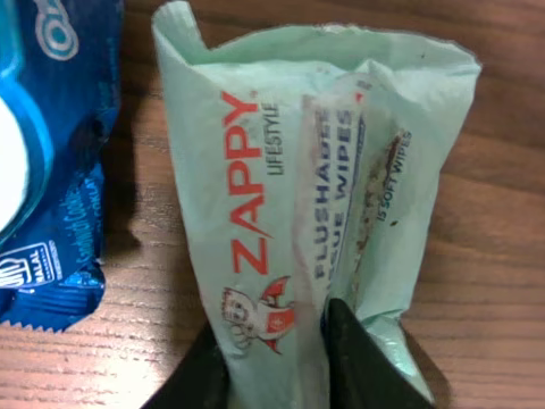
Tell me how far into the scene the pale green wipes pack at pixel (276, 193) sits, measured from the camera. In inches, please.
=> 3 inches
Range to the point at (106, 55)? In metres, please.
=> 0.08 metres
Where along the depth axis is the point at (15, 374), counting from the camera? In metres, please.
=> 0.10 metres
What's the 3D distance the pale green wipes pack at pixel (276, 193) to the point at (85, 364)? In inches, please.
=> 3 inches
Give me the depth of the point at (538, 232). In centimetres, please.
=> 11 centimetres
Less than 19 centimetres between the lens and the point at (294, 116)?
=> Yes
